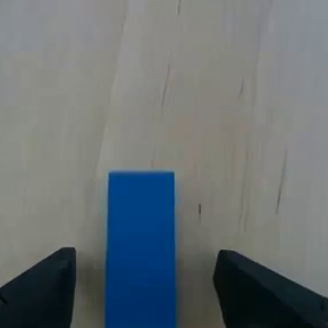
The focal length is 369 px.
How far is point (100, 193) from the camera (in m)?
0.12
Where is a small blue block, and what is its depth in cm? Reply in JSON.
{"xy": [142, 257], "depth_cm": 10.4}
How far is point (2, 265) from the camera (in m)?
0.12
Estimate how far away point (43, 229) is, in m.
0.12
